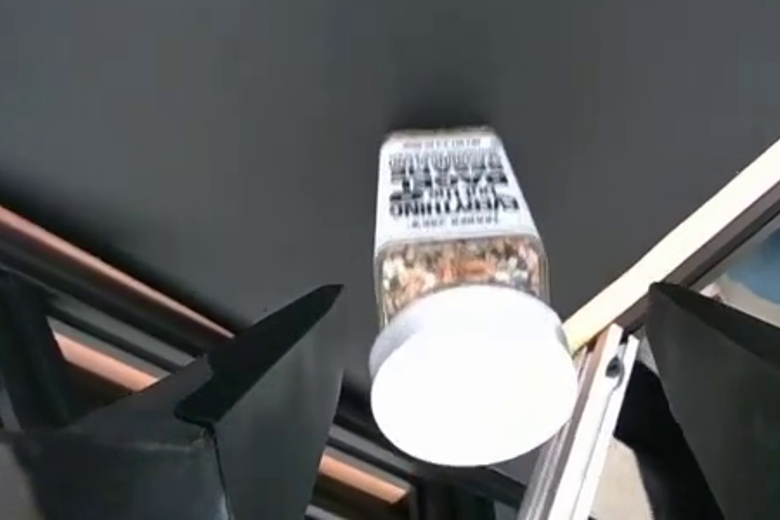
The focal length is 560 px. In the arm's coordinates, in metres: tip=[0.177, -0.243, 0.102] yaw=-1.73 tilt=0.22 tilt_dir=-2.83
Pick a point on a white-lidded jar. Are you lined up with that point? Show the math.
White-lidded jar: at (474, 371)
Where the gripper would land: (473, 250)
Gap right in the image ≈ -0.002 m
Gap up in the image ≈ -0.017 m
Image right, in the arm's axes = (cos(yaw), sin(yaw)) = (cos(-1.73), sin(-1.73)) = (-0.159, -0.987)
Image up, in the arm's axes = (-sin(yaw), cos(yaw)) = (0.987, -0.159)
Move = gap right · image right + gap up · image up = -0.002 · (-0.159, -0.987) + (-0.017) · (0.987, -0.159) = (-0.016, 0.005) m
New position = tip + move = (0.177, -0.243) + (-0.016, 0.005) = (0.161, -0.238) m
Distance to move = √((-0.016)² + 0.005²) = 0.017 m
Lined up (within 0.02 m)? 0.017 < 0.02, so yes
